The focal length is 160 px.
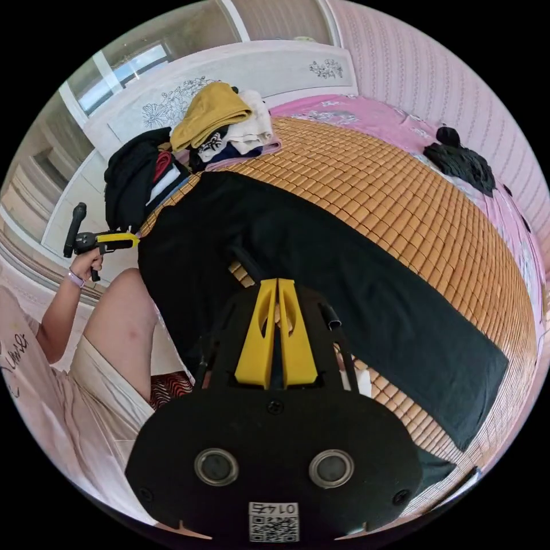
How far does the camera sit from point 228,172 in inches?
14.75

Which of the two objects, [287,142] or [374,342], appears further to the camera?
[287,142]

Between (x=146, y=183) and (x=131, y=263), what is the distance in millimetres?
902

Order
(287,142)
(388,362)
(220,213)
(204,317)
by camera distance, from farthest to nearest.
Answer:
(287,142), (220,213), (204,317), (388,362)

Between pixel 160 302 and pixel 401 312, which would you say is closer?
pixel 401 312

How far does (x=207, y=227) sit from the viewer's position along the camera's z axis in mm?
318

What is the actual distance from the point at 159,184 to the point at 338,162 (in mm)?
553

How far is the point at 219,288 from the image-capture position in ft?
0.85

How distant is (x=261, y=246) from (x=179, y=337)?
218mm

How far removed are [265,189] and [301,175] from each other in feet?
0.32

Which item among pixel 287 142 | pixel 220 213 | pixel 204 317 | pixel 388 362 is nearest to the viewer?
pixel 388 362

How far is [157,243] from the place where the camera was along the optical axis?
33.7cm

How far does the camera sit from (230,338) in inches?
2.86

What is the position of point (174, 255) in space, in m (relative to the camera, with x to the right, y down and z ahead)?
(-0.224, -0.055, 0.312)

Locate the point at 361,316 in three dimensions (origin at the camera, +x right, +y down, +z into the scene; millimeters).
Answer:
(119, 50, 200)

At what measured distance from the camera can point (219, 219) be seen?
31.7 centimetres

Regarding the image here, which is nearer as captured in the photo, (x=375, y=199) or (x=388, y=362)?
(x=388, y=362)

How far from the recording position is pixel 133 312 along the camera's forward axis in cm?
28.3

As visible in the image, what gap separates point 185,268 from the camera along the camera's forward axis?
291 mm

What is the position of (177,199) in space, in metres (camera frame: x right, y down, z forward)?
(-0.316, -0.263, 0.423)

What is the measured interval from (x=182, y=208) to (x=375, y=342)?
1.720ft

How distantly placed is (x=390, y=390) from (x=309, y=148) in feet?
1.98

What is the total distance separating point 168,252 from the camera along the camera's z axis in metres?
0.32
